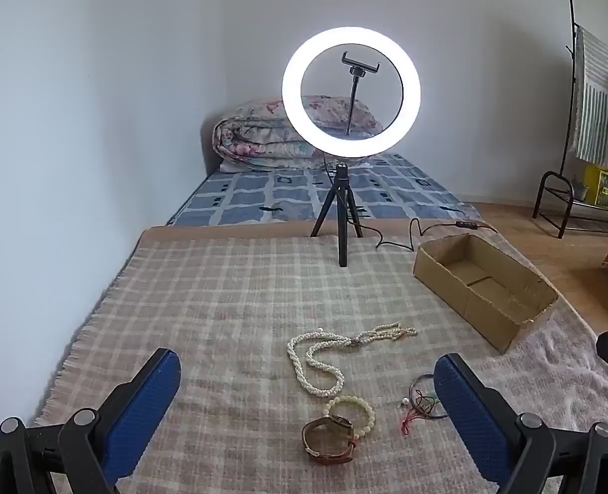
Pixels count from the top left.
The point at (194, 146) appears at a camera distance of 1.13 meters.
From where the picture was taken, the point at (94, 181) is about 0.50 meters away.
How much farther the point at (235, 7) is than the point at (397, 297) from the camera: 0.82 meters.
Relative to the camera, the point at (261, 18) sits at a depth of 1.39 meters.
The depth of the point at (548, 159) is 1.77 meters.
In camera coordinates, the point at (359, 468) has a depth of 0.26 meters.
